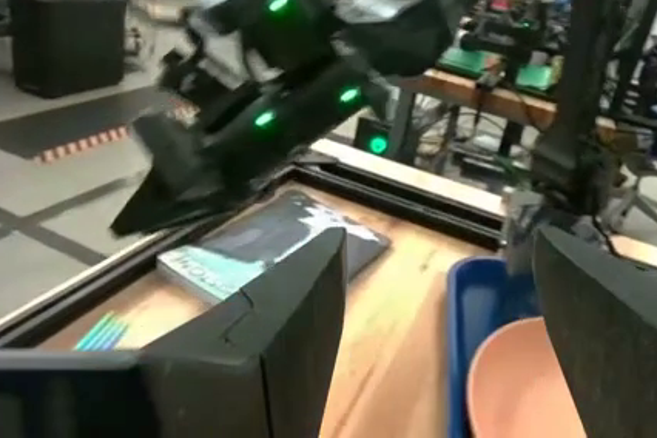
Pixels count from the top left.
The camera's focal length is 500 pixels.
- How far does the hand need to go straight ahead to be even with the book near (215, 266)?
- around 0.320 m
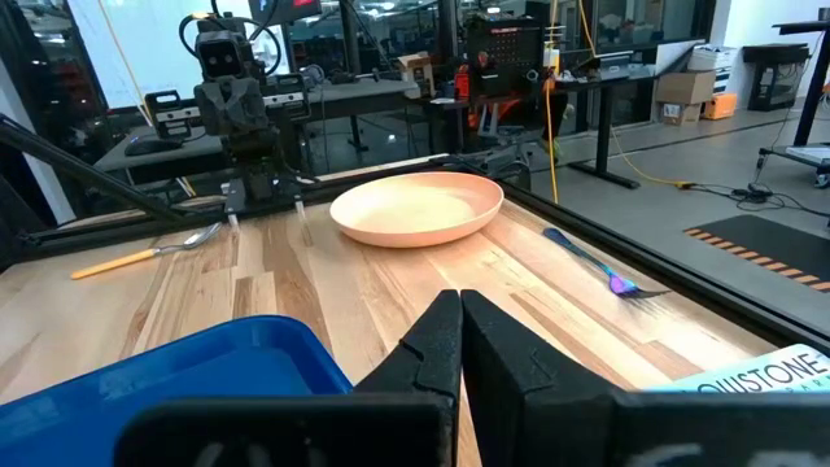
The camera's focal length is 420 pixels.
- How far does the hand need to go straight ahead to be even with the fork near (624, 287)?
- around 0.272 m
